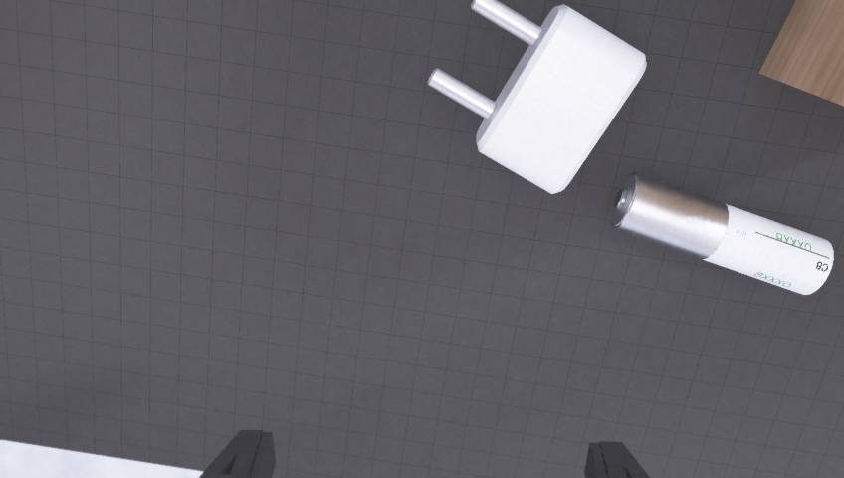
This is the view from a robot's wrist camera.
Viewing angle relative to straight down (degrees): 21 deg
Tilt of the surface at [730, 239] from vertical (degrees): 81 deg
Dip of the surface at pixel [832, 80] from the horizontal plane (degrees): 90 deg
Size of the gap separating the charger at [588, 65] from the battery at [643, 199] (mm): 14 millimetres
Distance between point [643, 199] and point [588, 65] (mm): 35 millimetres
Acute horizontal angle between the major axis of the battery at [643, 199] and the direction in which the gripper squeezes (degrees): 18 deg
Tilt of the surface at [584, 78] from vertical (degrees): 90 deg
